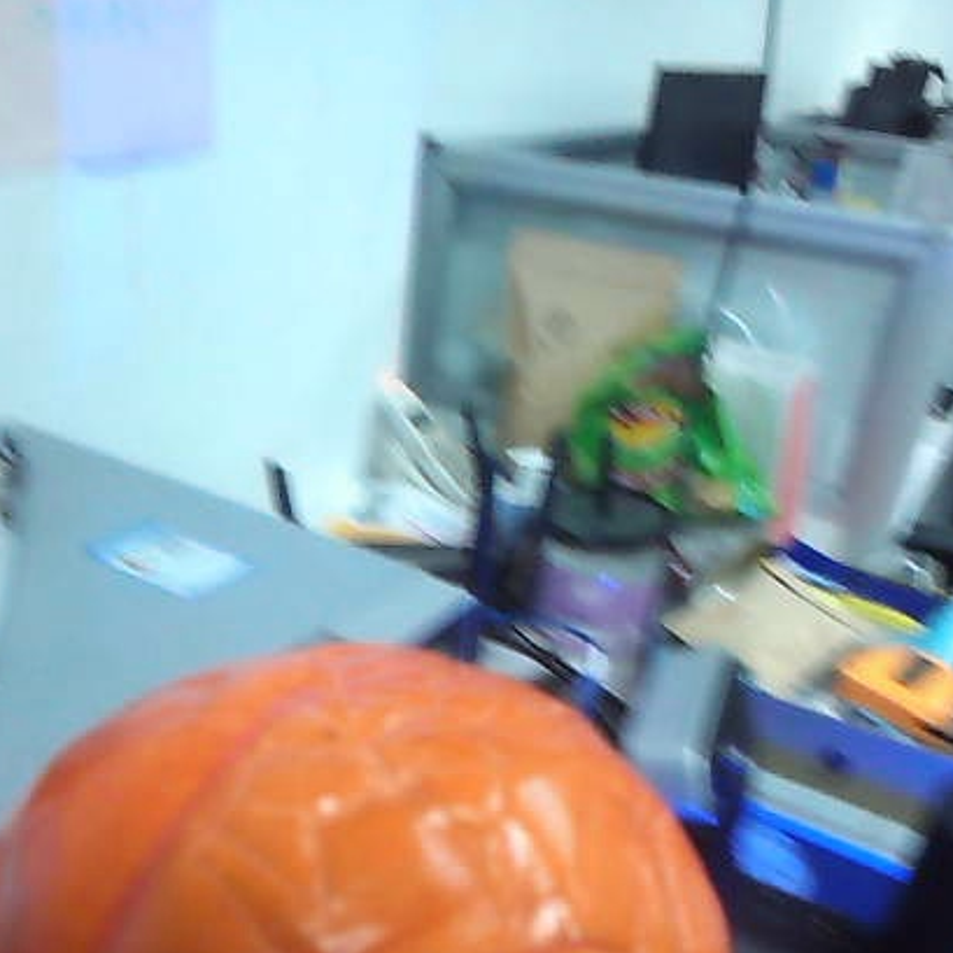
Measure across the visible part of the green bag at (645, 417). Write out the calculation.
Physical size ~ 17.2 cm
Endpoints: (620, 356), (685, 513)
Size in pixels = sqrt((685 - 620)**2 + (513 - 356)**2) = 170 px
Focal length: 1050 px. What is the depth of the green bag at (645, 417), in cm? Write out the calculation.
Depth = focal length * physical size / size in pixels = 1050 * 17.2 / 170 = 106.2 cm
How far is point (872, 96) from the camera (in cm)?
261.7
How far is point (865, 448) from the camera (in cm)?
110.2
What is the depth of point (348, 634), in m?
0.45
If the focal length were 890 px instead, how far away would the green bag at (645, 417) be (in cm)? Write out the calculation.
Depth = focal length * physical size / size in pixels = 890 * 17.2 / 170 = 90.0 cm
